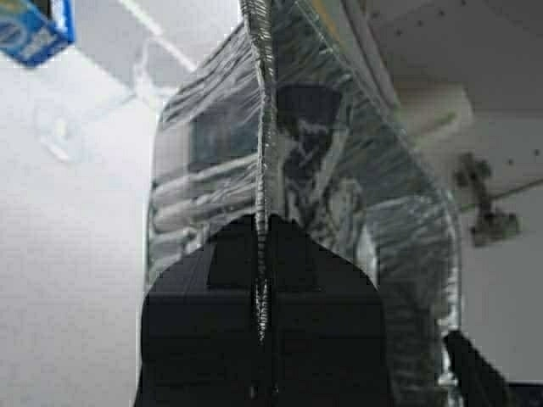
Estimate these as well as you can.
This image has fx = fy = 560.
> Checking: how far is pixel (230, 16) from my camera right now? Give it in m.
0.716
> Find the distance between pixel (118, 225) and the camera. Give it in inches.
24.8
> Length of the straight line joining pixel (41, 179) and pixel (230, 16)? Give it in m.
0.329
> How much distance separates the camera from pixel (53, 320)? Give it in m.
0.490
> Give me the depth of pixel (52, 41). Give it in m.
0.560
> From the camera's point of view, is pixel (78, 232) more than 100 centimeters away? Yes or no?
no
